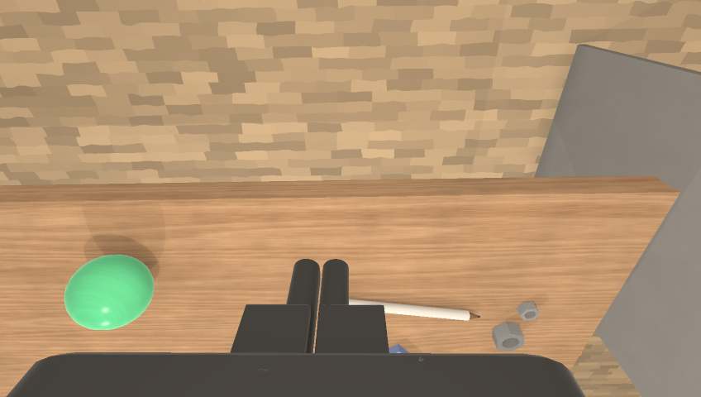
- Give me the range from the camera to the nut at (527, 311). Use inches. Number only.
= 12.0
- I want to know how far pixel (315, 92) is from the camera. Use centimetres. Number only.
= 84.6
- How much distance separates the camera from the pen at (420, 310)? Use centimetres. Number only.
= 30.6
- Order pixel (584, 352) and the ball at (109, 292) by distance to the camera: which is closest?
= ball at (109, 292)
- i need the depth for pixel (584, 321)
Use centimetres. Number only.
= 32.7
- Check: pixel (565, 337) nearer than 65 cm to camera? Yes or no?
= Yes
